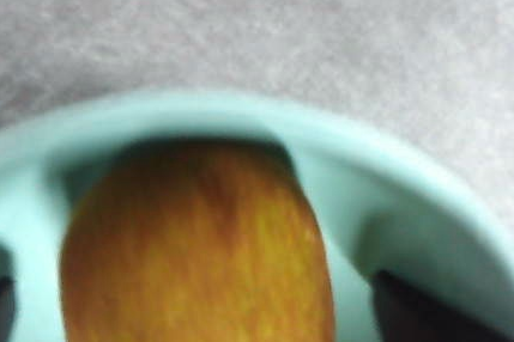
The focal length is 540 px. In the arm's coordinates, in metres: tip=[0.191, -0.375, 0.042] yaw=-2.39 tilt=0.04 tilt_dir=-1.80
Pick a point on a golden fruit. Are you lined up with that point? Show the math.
Golden fruit: at (199, 292)
Where the gripper would land: (201, 288)
Offset right in the image ≈ -0.002 m
Offset up in the image ≈ 0.018 m
Image right, in the arm's axes = (cos(yaw), sin(yaw)) = (cos(-2.39), sin(-2.39)) = (-0.731, -0.683)
Image up, in the arm's axes = (-sin(yaw), cos(yaw)) = (0.683, -0.731)
Move = offset right × image right + offset up × image up = -0.002 × (-0.731, -0.683) + 0.018 × (0.683, -0.731) = (0.014, -0.012) m
Goal = tip + move = (0.191, -0.375) + (0.014, -0.012) = (0.205, -0.387) m
Distance to move = √(0.014² + (-0.012)²) = 0.018 m
Lined up (within 0.02 m)? 0.018 < 0.02, so yes
